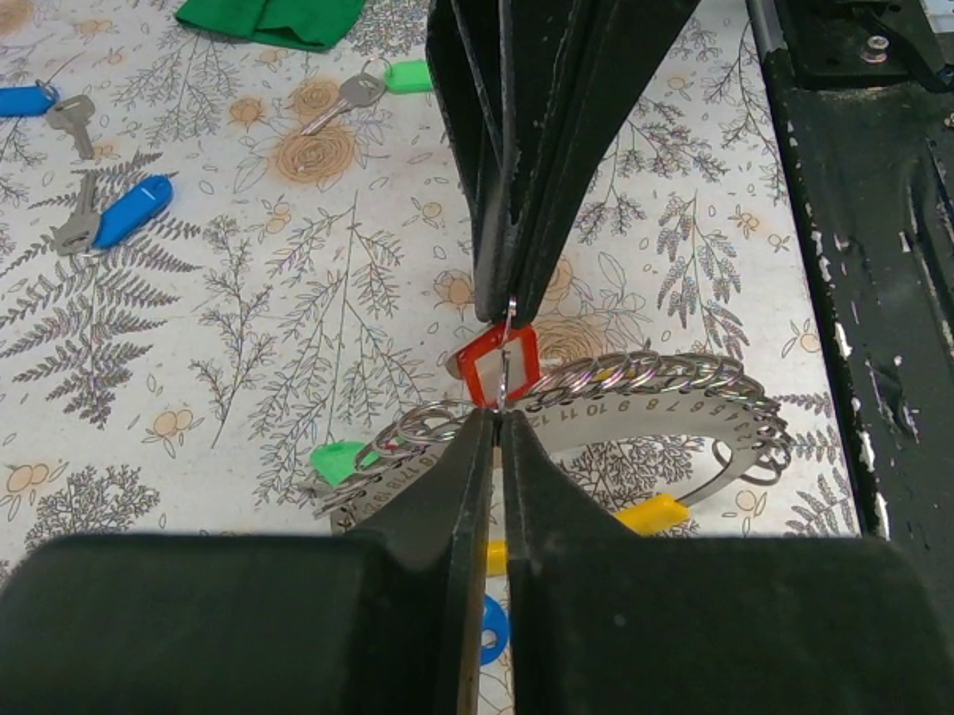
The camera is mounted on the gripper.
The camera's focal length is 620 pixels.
Q: A robot must accept the correct claim about distance to the camera. Which does it accept: the red tag near x=480, y=363 is nearer or the green tag near x=405, y=75 is nearer? Answer in JSON.
A: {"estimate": "the red tag is nearer"}
Q: In a NumPy image array indexed as img[row, col] with row 0 at the top, is the row index of the green tag near x=405, y=75 larger than that of the red tag near x=480, y=363? Answer in JSON.
A: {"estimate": "no"}
Q: If the red tag near x=480, y=363 and the green tag near x=405, y=75 were slid sideways until both sat on one line of sight from the camera, which would block the view of the other, the green tag near x=405, y=75 or the red tag near x=480, y=363? Answer in JSON.
A: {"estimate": "the red tag"}
